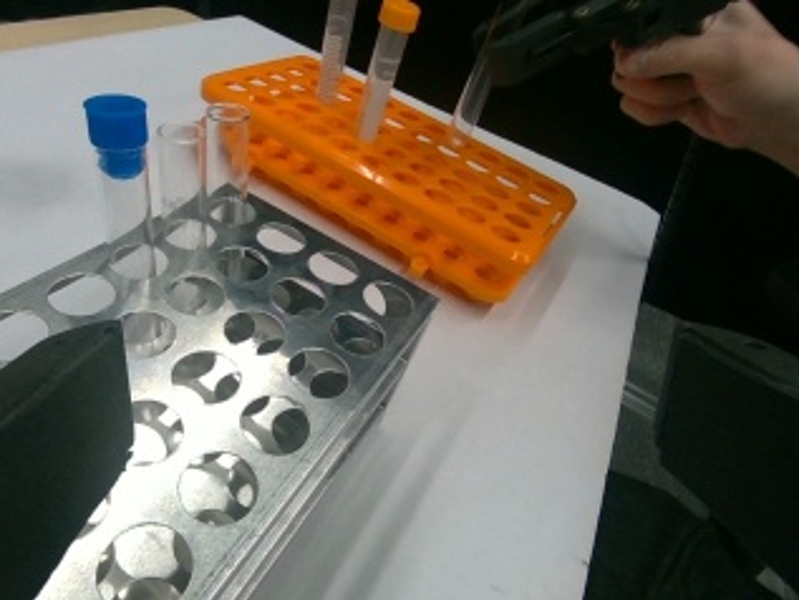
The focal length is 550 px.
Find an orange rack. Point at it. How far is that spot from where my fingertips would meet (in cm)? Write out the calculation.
Where the fingertips would meet: at (389, 338), depth ≈ 11.4 cm
Orange rack: at (434, 195), depth ≈ 32.7 cm
Ahead = object depth - fingertip depth = 32.7 - 11.4 = 21.3 cm
Right of the fingertips ≈ 4.5 cm
Down from the fingertips ≈ -7.2 cm
Total distance = sqrt(ahead^2 + right^2 + down^2) = sqrt(21.3^2 + 4.5^2 + (-7.2)^2) = 22.9 cm
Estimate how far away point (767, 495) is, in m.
0.069
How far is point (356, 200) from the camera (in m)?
0.349
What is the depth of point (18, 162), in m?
0.321
